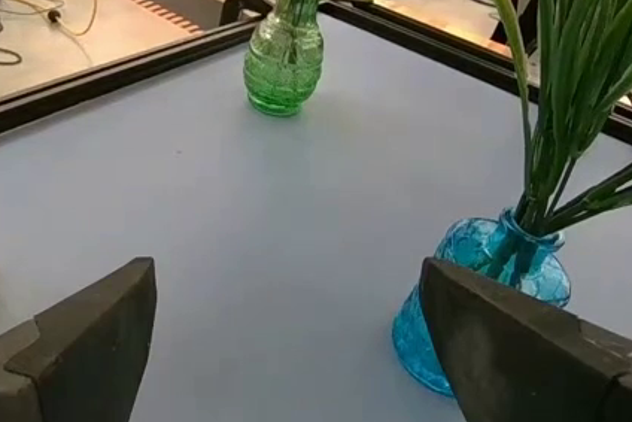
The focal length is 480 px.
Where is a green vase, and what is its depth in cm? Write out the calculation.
Pixel: (283, 55)
Endpoints: (255, 32), (322, 45)
Span in pixels = √((322 - 255)² + (45 - 32)²) = 68 px
True span ≈ 6.3 cm
Distance = focal length × true span / span in pixels = 480 × 6.3 / 68 = 44.5 cm
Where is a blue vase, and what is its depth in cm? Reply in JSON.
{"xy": [486, 246], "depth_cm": 24.1}
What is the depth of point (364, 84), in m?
0.558
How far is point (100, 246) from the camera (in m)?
0.316
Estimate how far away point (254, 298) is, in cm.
30.3
